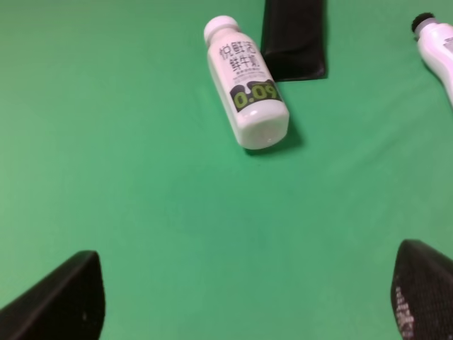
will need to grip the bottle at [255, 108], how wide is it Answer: Approximately 5 centimeters.
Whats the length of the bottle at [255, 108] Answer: Approximately 13 centimeters.
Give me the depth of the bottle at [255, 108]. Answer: Approximately 34 centimeters.
